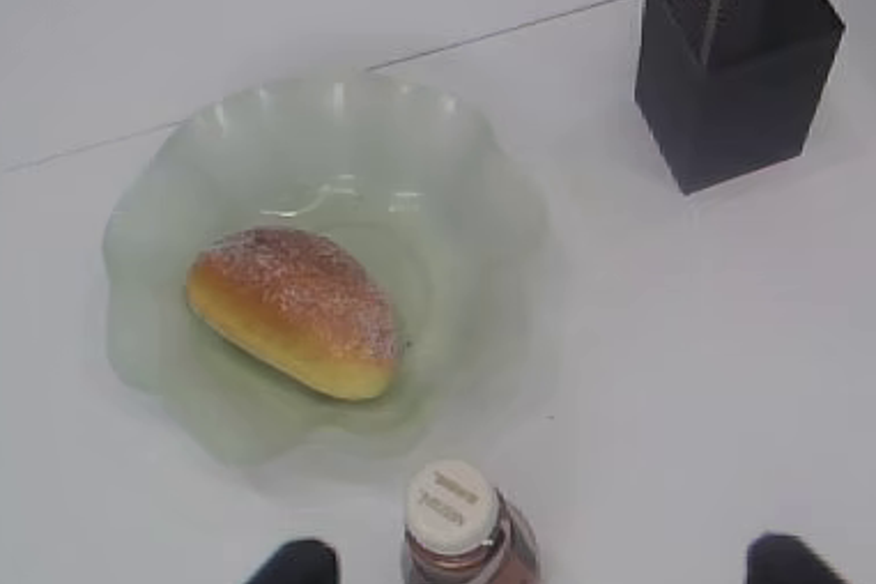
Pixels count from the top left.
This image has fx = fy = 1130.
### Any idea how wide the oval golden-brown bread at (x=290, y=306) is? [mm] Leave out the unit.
67

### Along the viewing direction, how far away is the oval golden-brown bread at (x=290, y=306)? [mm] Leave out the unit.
532

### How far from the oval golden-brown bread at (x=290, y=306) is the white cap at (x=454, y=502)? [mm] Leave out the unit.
184

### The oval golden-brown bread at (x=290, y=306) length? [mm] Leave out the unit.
108

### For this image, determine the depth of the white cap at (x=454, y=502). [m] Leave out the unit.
0.383

